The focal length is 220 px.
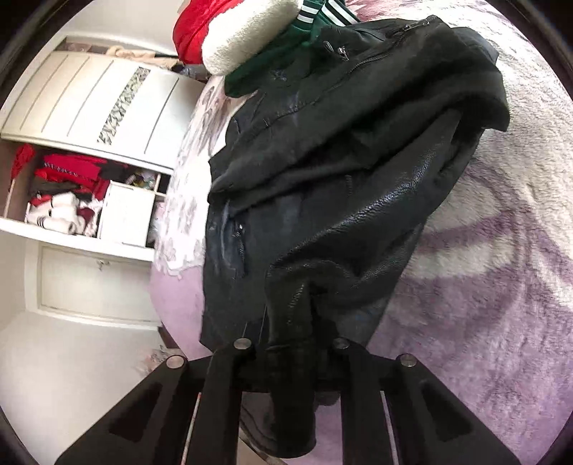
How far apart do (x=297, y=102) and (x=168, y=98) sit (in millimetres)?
1560

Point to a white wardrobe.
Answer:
[88, 143]

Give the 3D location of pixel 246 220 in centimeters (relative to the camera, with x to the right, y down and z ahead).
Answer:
(-5.4, -2.8, 28.0)

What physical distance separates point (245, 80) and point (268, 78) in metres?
0.063

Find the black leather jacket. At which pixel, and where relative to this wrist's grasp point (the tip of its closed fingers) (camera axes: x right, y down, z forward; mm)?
(340, 171), offset (45, -95, 47)

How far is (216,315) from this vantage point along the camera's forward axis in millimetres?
304

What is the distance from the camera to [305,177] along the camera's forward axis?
20.3cm

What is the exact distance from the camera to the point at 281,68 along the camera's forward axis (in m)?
0.289

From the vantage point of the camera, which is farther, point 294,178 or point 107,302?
point 107,302

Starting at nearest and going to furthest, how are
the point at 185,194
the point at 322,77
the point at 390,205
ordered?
the point at 390,205 → the point at 322,77 → the point at 185,194

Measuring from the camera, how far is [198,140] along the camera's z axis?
25.79 inches

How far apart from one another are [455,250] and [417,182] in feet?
0.196

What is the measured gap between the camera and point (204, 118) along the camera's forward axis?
0.686 meters

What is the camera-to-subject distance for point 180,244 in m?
0.538

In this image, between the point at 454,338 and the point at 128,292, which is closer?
the point at 454,338

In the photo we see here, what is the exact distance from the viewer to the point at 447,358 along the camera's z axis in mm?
99

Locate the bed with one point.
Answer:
(500,287)

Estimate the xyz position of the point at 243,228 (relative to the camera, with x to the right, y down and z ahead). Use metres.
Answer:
(-0.057, -0.017, 0.281)

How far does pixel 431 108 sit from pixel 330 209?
0.121m

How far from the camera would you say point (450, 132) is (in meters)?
0.103
